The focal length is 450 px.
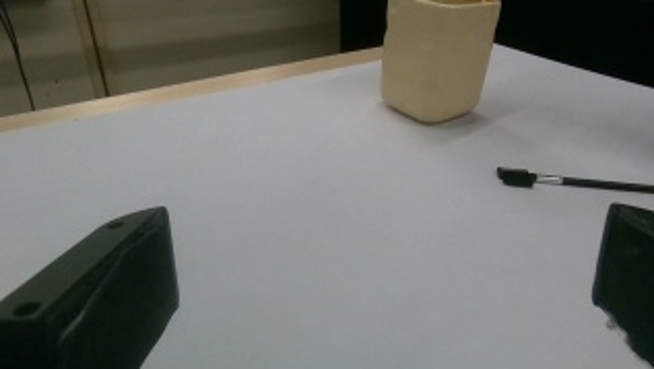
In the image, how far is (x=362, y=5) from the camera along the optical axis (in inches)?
54.74

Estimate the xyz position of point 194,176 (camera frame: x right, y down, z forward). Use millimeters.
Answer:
(-98, -6, 337)

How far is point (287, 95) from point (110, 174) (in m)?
0.21

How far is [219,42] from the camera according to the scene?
5.348 ft

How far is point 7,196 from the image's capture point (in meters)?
0.30

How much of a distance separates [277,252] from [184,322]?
68mm

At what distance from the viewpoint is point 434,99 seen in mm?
412

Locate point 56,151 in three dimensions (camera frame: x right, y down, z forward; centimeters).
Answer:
(-21.3, -2.6, 36.0)

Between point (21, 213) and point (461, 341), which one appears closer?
point (461, 341)

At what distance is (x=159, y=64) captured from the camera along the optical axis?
153.2 cm

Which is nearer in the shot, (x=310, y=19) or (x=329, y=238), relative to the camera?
(x=329, y=238)

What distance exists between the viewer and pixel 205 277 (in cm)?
24.7

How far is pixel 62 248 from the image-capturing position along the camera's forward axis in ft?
0.86

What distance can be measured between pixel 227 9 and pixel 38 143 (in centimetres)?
136.4

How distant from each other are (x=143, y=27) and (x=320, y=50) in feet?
2.45

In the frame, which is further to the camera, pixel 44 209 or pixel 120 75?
pixel 120 75

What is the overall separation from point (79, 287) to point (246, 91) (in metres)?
0.44

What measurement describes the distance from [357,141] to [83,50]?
126.9 cm

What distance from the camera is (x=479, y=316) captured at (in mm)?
229

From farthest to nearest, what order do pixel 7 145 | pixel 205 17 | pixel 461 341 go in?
pixel 205 17 → pixel 7 145 → pixel 461 341

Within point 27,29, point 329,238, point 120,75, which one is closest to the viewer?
point 329,238

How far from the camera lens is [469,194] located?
329mm

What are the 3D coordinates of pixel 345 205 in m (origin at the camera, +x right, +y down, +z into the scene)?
(0.013, 0.014, 0.313)
